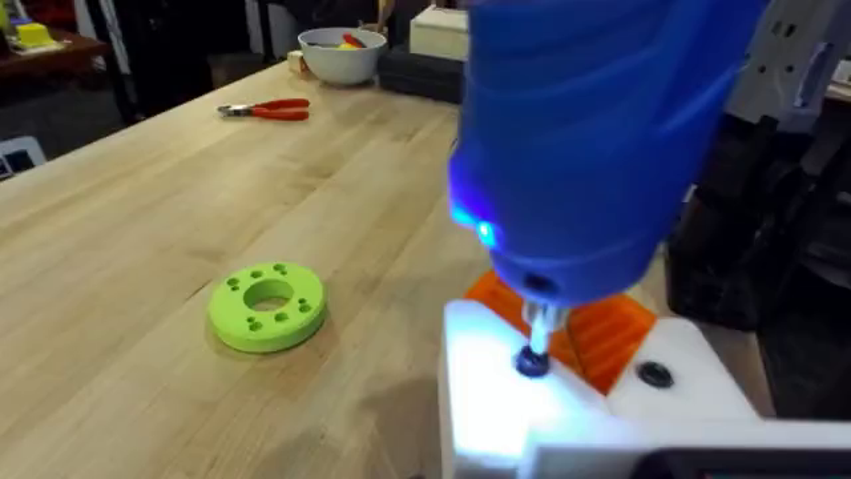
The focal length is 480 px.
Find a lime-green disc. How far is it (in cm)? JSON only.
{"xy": [258, 330], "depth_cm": 35.2}
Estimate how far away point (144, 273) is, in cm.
42.6
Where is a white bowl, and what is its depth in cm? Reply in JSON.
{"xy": [343, 67], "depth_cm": 81.0}
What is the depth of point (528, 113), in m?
0.093
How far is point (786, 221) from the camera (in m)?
0.411
